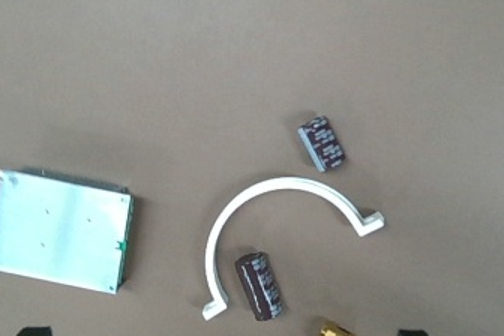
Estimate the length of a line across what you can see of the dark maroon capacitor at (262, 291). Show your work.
Real span ≈ 6.6 cm
Edges: (249, 255), (272, 319)
Span in the image = √((272 − 249)² + (319 − 255)²) = 68 px
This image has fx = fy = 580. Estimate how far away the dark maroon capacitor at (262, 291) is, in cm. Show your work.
Distance = focal length × real span ÷ span in the image = 580 × 6.6 ÷ 68 = 56.3 cm
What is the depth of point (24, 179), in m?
0.554
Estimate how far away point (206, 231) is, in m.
0.587
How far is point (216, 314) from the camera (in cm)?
59.6
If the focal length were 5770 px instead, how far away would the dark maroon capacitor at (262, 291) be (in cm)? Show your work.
Distance = focal length × real span ÷ span in the image = 5770 × 6.6 ÷ 68 = 560.0 cm
